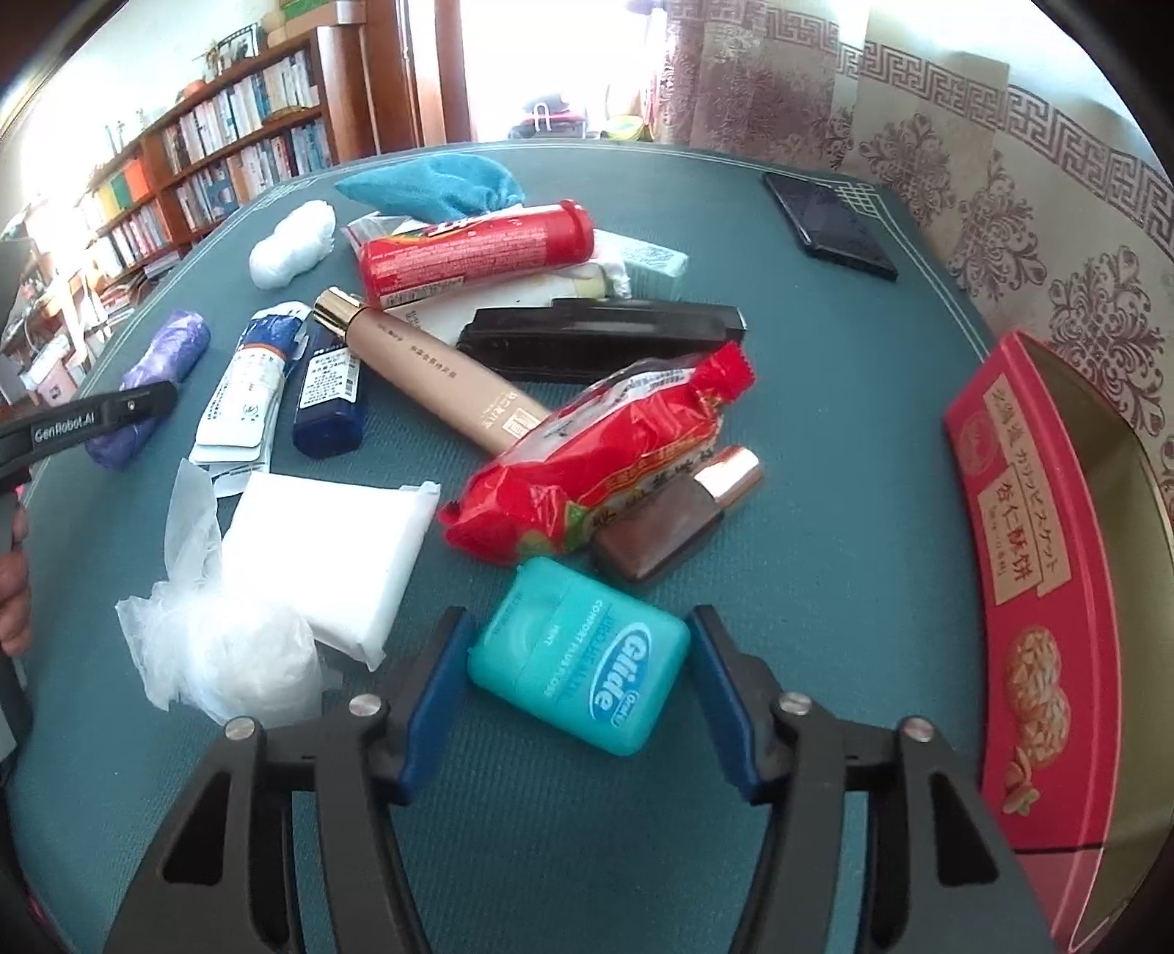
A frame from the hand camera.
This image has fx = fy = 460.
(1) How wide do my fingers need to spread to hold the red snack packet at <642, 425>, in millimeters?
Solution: The span of the red snack packet at <642, 425> from edge to edge is 34 mm.
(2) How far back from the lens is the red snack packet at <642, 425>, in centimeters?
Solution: Looking through the camera, the red snack packet at <642, 425> is about 12.9 cm away.
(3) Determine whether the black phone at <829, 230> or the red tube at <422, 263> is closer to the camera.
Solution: For the black phone at <829, 230> versus the red tube at <422, 263>, closer to the camera is the red tube.
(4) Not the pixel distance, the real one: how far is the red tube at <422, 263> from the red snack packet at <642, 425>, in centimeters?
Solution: The Euclidean distance from the red tube at <422, 263> to the red snack packet at <642, 425> measures 9.8 cm.
